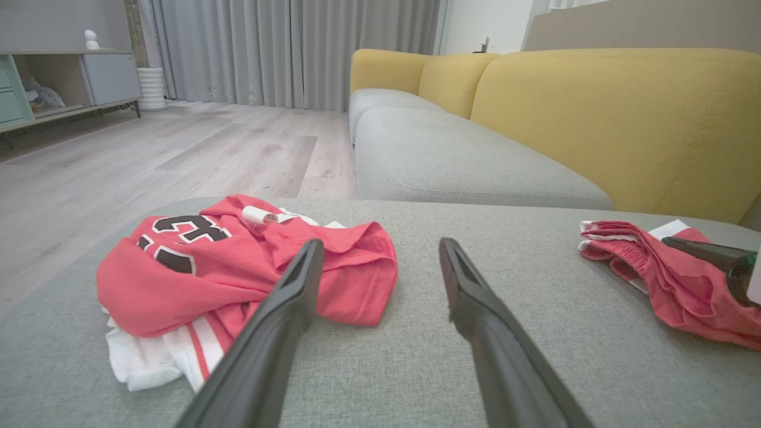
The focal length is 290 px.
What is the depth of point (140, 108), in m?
2.47
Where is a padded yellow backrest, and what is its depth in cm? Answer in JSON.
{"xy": [640, 115], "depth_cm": 65.5}
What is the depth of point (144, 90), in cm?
241.7
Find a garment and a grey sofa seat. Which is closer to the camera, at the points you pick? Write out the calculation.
Garment: pixel (188, 274), depth: about 17.4 cm
Grey sofa seat: pixel (431, 158), depth: about 68.9 cm
Comparison: 17.4 < 68.9
Closer to the camera: garment
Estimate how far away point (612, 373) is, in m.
0.19
